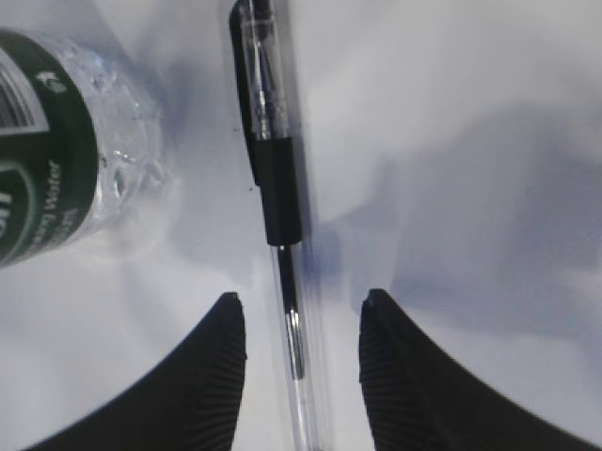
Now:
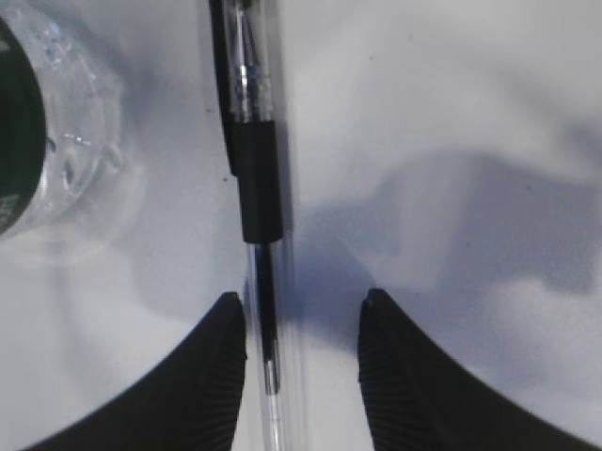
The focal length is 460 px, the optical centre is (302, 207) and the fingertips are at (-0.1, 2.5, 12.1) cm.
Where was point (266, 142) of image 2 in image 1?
[284, 156]
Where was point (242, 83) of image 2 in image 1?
[261, 105]
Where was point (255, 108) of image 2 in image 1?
[273, 127]
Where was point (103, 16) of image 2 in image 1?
[142, 50]
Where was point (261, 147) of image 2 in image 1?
[279, 160]
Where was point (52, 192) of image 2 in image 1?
[106, 201]
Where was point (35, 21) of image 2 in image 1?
[82, 58]
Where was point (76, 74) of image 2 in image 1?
[121, 102]
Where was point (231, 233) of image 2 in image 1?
[259, 235]
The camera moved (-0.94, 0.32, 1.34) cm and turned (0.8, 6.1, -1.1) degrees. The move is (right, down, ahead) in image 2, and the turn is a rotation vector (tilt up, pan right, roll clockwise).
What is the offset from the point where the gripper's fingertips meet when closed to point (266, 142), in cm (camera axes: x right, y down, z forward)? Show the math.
Same point in image 1: (284, 156)
Lens distortion: small
Corrected for the turn = (284, 156) rotated by (-0.8, -6.1, 1.1) degrees = (236, 161)
Shift in x = 236 − 266 = -30 px
Pixels from centre = 236 − 302 = -66 px
Depth = (focal length × move right − pixels from centre × move ahead) / shift = (460 × (-0.94) − (-66) × 1.34) / (-30) = (-432.4 − (-88.44)) / (-30) = -343.96 / (-30) = 11.5 cm
Right of the camera = (x − centre x) × depth / focal length = (266 − 302) × 11.5 / 460 = -0.9 cm
Down from the camera = (y − centre y) × depth / focal length = (142 − 207) × 11.5 / 460 = -1.6 cm
Offset = (right, down, depth) − fingertips = (-0.9, -1.6, 11.5) − (-0.1, 2.5, 12.1) = (-0.8, -4.1, -0.6) cm
Would the fingertips close on that exact spot? no
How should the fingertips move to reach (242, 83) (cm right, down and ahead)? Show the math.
Same point in image 1: (261, 105)
Lens distortion: small
Corrected for the turn = (261, 105) rotated by (-0.8, -6.1, 1.1) degrees = (213, 109)
Shift in x = 213 − 242 = -29 px
Pixels from centre = 213 − 302 = -89 px
Depth = (focal length × move right − pixels from centre × move ahead) / shift = (460 × (-0.94) − (-89) × 1.34) / (-29) = (-432.4 − (-119.26)) / (-29) = -313.14 / (-29) = 10.8 cm
Right of the camera = (x − centre x) × depth / focal length = (242 − 302) × 10.8 / 460 = -1.4 cm
Down from the camera = (y − centre y) × depth / focal length = (83 − 207) × 10.8 / 460 = -2.9 cm
Offset = (right, down, depth) − fingertips = (-1.4, -2.9, 10.8) − (-0.1, 2.5, 12.1) = (-1.3, -5.4, -1.3) cm
Would the fingertips close on that exact spot? no
